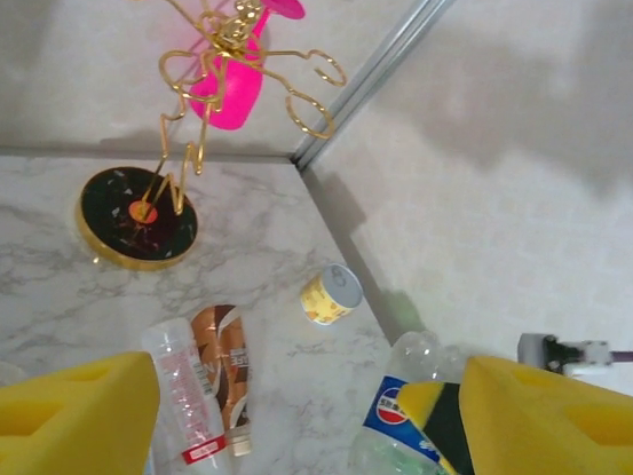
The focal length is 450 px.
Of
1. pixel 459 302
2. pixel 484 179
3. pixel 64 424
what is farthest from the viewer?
pixel 459 302

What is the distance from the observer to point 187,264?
0.60 m

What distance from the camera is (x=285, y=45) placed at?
2.089 ft

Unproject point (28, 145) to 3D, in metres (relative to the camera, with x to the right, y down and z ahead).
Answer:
(-0.377, -0.120, 0.571)

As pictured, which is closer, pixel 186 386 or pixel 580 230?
pixel 186 386

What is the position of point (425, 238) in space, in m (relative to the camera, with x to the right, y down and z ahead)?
(0.182, 0.002, 0.755)

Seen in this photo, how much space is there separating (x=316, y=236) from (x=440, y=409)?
0.51 meters

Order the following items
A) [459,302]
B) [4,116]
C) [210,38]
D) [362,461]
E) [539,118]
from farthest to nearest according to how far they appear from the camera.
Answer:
[459,302], [539,118], [4,116], [210,38], [362,461]

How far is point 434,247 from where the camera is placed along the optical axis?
0.74m

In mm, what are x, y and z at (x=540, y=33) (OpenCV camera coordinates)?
(299, -272, 600)

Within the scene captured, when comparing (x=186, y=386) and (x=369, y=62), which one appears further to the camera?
(x=369, y=62)

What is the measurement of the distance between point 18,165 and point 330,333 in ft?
1.56

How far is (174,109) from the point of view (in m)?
0.64

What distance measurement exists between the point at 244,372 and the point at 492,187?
0.44 m

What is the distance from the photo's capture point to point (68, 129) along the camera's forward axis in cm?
58.2

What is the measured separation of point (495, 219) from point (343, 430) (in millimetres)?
372

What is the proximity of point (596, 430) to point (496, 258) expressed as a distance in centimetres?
64.1

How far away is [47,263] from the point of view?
492 millimetres

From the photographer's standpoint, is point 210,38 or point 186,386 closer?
point 210,38

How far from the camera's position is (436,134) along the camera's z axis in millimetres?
722

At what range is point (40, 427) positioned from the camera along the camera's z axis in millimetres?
69

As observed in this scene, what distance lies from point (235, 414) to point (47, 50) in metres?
0.45

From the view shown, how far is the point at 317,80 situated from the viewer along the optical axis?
0.74 meters
